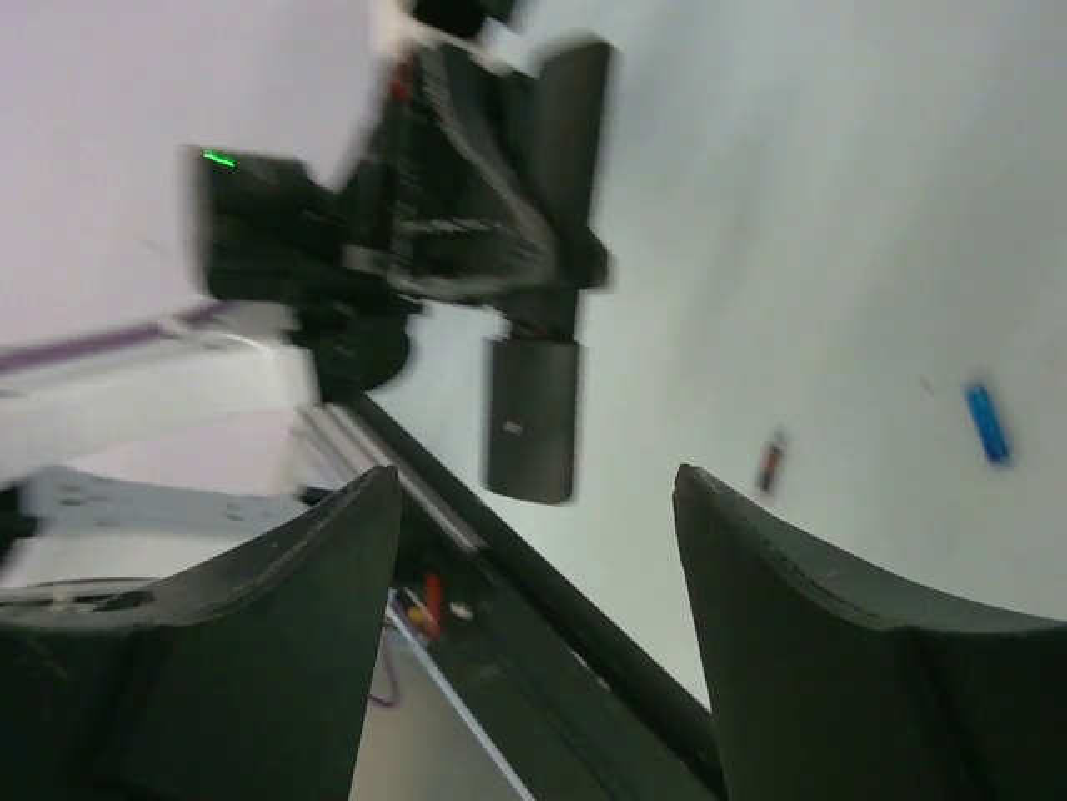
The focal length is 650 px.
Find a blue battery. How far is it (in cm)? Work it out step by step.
Location: (979, 399)
Edges: (974, 384), (1002, 463)
Apparent size = sqrt((1002 - 974)**2 + (463 - 384)**2) = 84 px
Actual size ~ 4.3 cm
Distance from the camera = focal length * actual size / apparent size = 650 * 4.3 / 84 = 33.3 cm
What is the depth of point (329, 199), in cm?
32.0
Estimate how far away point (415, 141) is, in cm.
25.8
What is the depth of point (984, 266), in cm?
35.6
